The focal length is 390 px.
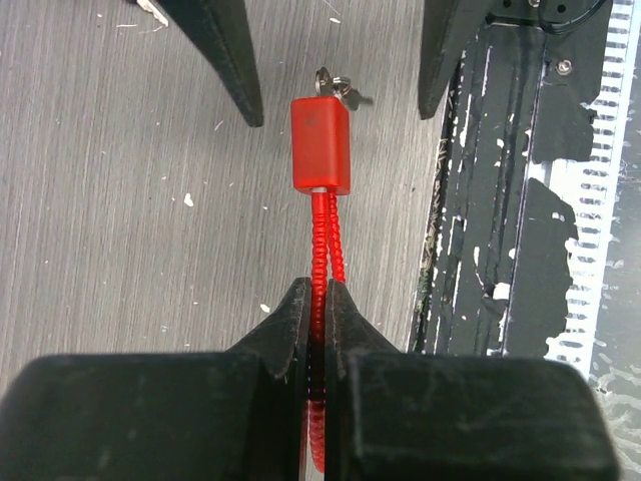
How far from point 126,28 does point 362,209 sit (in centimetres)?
24.4

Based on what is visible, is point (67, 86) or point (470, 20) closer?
point (470, 20)

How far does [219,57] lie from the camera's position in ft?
0.469

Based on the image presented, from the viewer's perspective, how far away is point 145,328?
318 millimetres

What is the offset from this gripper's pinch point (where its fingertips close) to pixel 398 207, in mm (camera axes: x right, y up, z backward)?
(63, 44, -157)

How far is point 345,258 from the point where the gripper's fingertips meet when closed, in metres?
0.160

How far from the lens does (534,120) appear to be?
0.299 meters

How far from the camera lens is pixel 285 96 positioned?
312 millimetres

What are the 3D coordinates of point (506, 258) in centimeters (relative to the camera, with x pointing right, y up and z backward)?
(14.3, -1.2, -30.1)

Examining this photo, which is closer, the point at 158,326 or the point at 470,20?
the point at 470,20

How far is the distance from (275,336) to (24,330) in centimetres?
33.8

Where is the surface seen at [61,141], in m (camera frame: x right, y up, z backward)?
(-0.215, 0.084, -0.322)

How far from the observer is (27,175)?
32.4 centimetres

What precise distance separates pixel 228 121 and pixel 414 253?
0.592 feet

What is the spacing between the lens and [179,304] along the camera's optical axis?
31.6cm

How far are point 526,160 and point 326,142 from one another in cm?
23.3

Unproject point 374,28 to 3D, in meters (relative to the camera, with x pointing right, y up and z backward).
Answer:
(0.042, 0.169, -0.308)

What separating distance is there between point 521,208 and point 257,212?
20.5 cm

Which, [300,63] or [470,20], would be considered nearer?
[470,20]

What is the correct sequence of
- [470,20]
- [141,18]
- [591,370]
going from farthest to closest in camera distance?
1. [141,18]
2. [591,370]
3. [470,20]

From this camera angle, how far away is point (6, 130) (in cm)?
32.5

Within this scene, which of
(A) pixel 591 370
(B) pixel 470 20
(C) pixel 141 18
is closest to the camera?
(B) pixel 470 20

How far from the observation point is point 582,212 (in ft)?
0.971

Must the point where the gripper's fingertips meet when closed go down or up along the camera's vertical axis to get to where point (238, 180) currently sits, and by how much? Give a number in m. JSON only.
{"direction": "up", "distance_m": 0.066}

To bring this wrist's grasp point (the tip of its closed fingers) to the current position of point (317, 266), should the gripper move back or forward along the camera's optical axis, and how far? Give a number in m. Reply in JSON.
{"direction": "back", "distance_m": 0.019}

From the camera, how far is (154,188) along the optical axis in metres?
0.318
